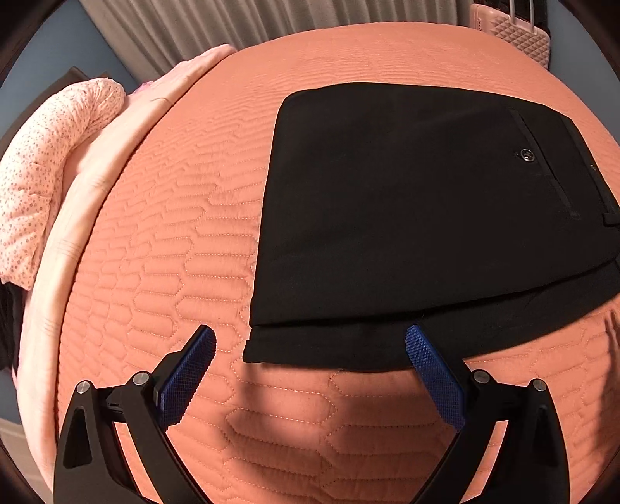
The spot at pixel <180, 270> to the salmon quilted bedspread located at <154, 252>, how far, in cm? 5.9 cm
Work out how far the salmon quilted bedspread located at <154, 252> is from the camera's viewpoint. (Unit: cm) 23.2 cm
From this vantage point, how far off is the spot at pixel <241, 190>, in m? 0.233 m
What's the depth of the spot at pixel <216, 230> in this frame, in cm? 21.7 cm
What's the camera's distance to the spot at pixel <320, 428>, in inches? 4.9 in
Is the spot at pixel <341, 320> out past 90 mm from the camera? yes
